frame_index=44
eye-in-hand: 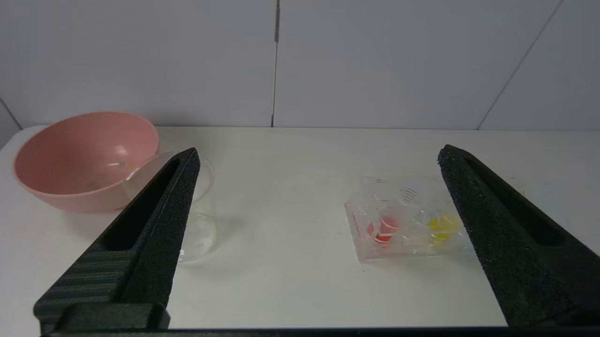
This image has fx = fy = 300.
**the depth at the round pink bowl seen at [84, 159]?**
16.0 inches.

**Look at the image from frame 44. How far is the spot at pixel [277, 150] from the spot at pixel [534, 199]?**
16.3 inches.

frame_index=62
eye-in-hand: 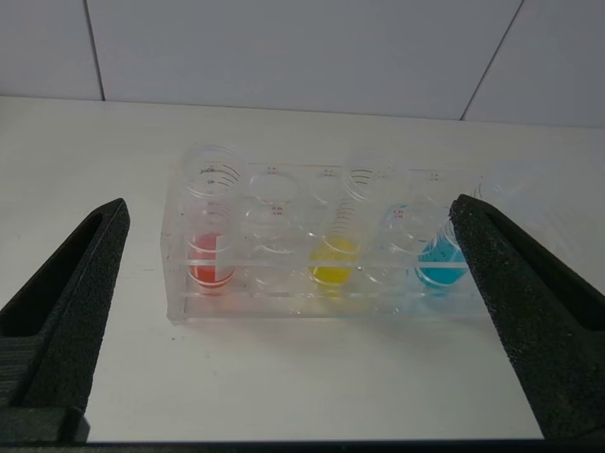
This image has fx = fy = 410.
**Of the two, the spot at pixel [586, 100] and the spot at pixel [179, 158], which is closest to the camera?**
The spot at pixel [179, 158].

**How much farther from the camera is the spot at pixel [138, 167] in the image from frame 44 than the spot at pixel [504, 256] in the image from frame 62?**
8.9 inches.

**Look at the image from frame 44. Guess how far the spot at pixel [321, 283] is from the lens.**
13.6 inches.

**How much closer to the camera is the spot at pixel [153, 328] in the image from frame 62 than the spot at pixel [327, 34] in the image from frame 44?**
6.9 inches.

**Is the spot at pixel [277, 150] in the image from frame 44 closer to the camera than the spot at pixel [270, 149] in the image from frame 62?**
No.

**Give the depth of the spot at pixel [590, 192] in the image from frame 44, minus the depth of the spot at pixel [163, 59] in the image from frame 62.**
4.1 inches.

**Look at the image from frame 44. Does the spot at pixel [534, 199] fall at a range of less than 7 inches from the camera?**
No.

